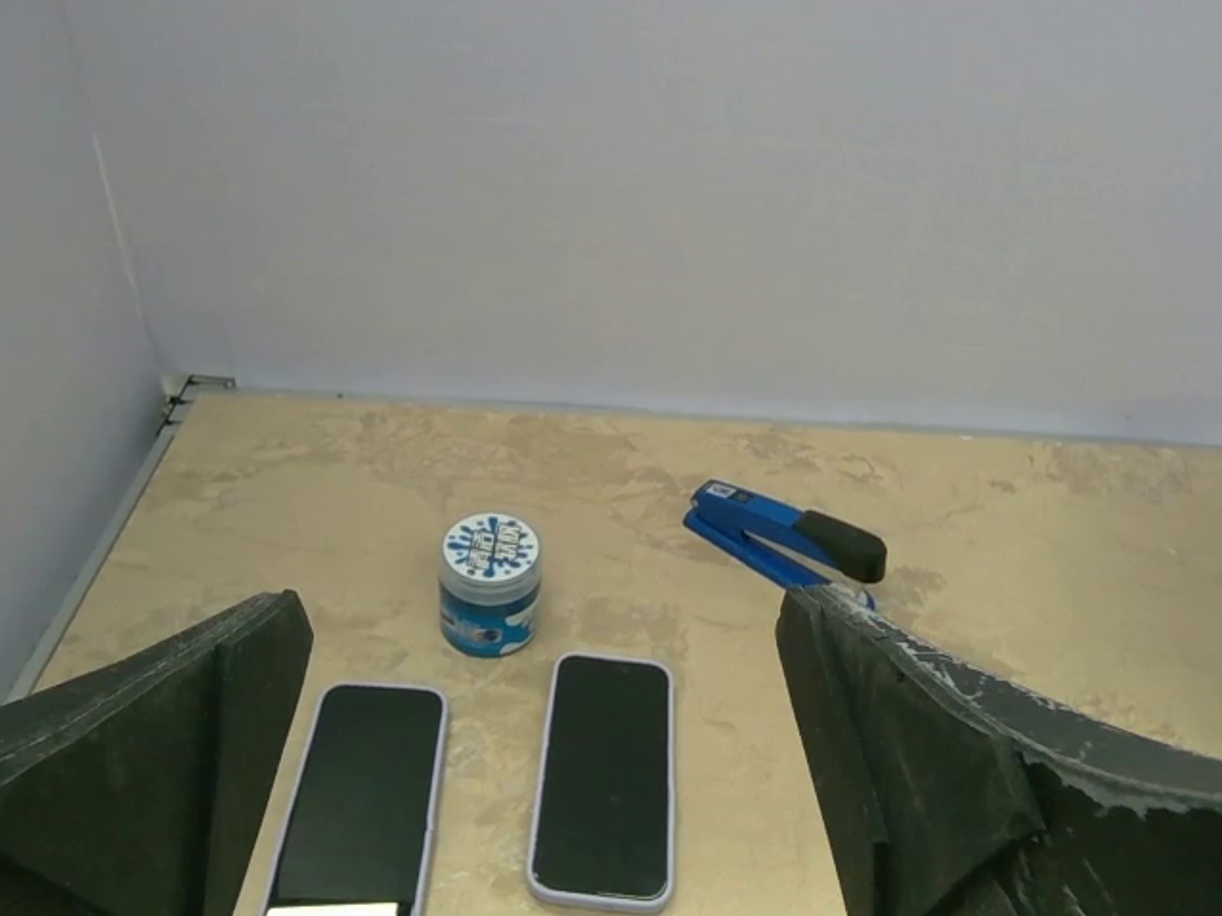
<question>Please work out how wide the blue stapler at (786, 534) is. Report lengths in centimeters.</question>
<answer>I'd say 5.7 cm.</answer>
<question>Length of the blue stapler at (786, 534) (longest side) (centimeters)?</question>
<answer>15.0 cm.</answer>
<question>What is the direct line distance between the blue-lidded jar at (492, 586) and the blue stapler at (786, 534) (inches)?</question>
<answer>Best guess: 8.6 in.</answer>
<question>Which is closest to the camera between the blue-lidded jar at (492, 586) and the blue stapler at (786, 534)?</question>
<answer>The blue-lidded jar is nearer the lens.</answer>
